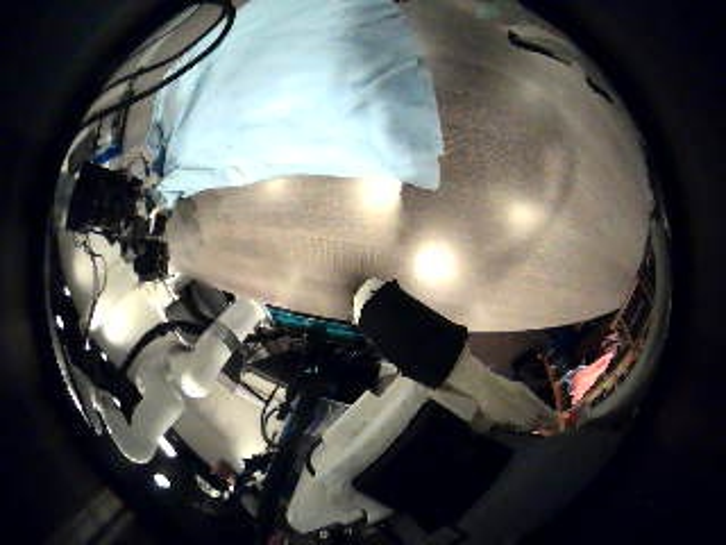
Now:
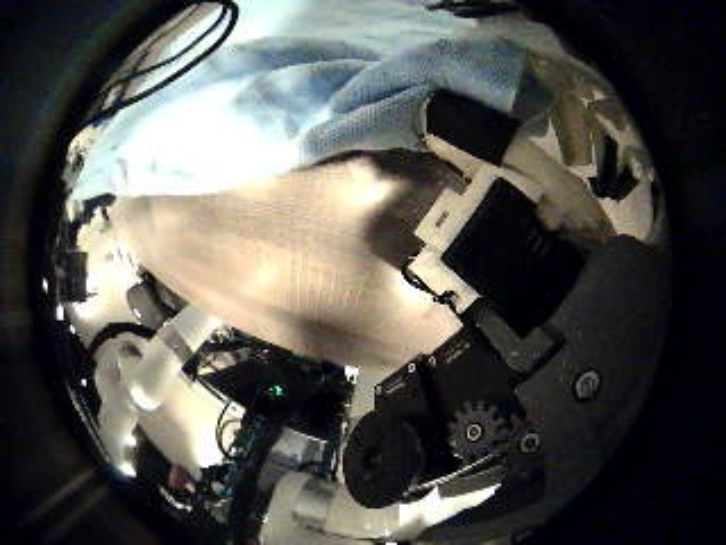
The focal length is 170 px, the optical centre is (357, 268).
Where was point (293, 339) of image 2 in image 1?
[327, 305]
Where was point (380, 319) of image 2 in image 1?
[388, 273]
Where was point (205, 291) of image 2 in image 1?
[253, 280]
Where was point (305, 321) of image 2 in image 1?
[335, 285]
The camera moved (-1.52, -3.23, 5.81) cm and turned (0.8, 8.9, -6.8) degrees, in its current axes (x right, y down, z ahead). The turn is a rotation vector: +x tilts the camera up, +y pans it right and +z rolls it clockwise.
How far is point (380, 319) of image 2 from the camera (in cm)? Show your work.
In image 1: (388, 273)
Lens distortion: small
With the camera's turn undone = (388, 273) rotated by (-0.8, -8.9, 6.8) degrees = (360, 277)
Shift in y = 277 - 319 = -42 px
Pixels from centre = 277 - 268 = 9 px
Depth = (focal length * move down - pixels from centre * move ahead) / shift = (170 * (-3.23) - 9 * 5.81) / (-42) = (-549.1 - 52.29) / (-42) = -601.39 / (-42) = 14.3 cm
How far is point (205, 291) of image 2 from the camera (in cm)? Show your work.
In image 1: (253, 280)
Lens distortion: too large to triangulate
Depth ≈ 18.7 cm
